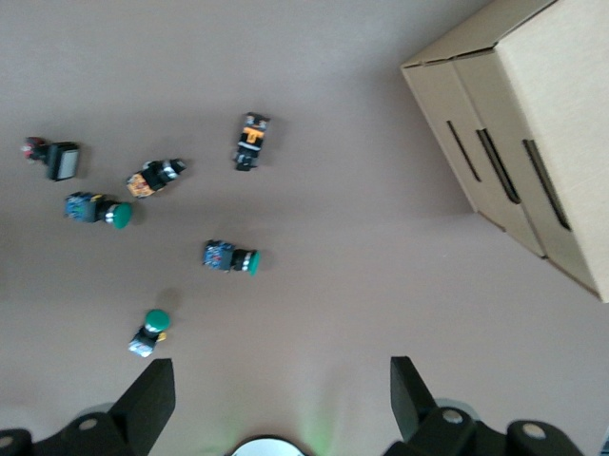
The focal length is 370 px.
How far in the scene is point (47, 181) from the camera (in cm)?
51.8

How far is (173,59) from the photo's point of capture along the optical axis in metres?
0.465

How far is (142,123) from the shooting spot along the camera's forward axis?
1.614ft

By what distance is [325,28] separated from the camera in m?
0.457

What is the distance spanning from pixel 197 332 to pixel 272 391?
0.178 metres

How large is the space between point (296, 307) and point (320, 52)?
1.243 ft

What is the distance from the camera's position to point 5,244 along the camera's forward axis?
0.551 meters

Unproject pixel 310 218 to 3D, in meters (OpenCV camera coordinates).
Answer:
(0.006, -0.016, 0.547)

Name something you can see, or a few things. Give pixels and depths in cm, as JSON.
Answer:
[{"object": "cardboard box", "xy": [528, 133], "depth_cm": 26.8}, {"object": "green-capped push buttons", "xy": [228, 257], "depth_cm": 53.9}]

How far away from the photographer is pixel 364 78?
47.8 centimetres

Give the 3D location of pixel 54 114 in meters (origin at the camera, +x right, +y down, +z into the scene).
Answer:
(-0.336, -0.154, 0.486)

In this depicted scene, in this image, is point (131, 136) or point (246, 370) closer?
point (131, 136)

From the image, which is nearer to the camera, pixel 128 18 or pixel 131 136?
pixel 128 18

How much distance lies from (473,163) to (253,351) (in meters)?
0.454

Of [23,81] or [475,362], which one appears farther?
[475,362]

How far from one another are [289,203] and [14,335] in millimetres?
517

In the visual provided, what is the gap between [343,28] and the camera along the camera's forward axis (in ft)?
1.498

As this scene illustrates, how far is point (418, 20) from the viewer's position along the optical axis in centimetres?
45.5
